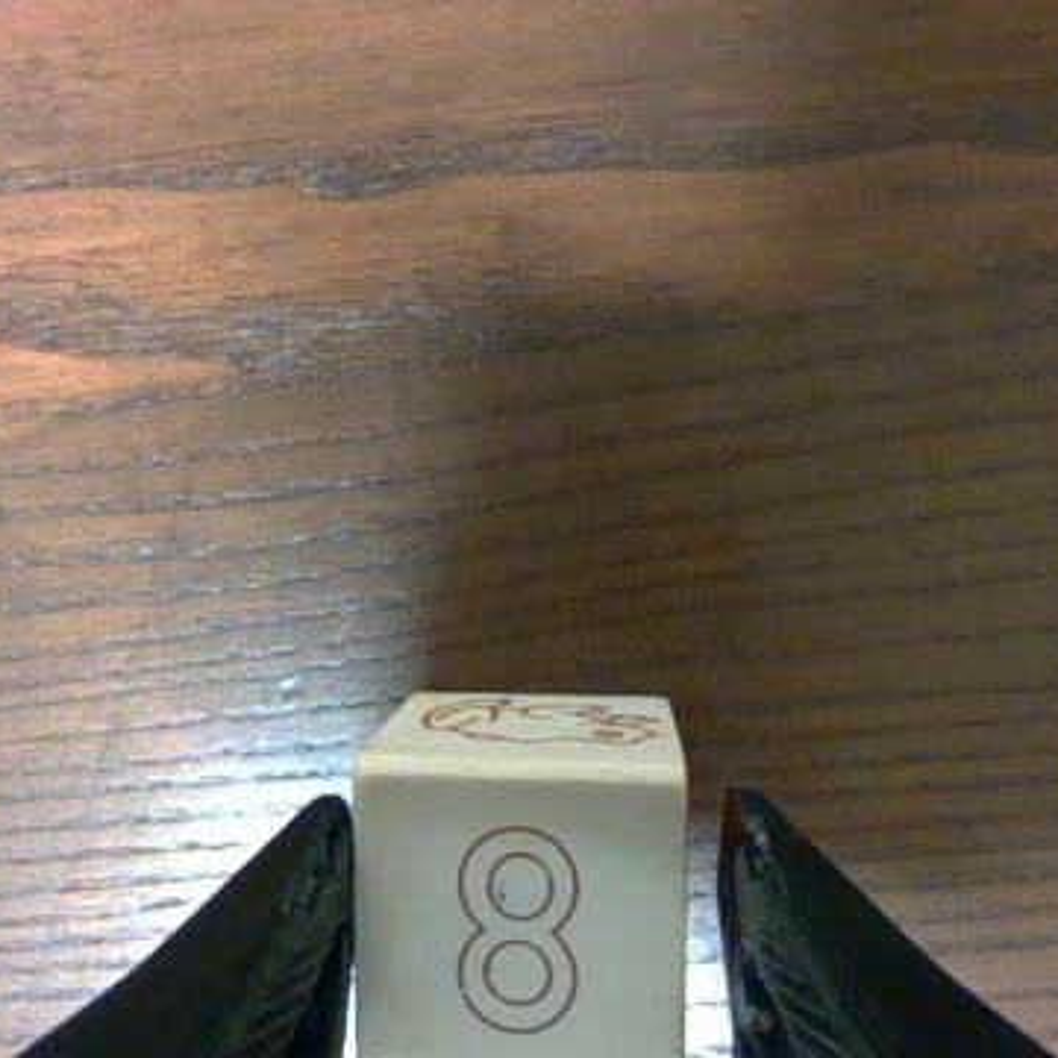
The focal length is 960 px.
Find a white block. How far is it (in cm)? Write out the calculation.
Location: (518, 789)
Edge pixels: (357, 875), (683, 875)
Size in pixels = 683 - 357 = 326 px
Physical size ≈ 2.9 cm
Depth = focal length * physical size / size in pixels = 960 * 2.9 / 326 = 8.5 cm
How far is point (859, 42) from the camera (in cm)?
10.9
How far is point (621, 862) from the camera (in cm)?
8.3
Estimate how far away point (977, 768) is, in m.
0.111
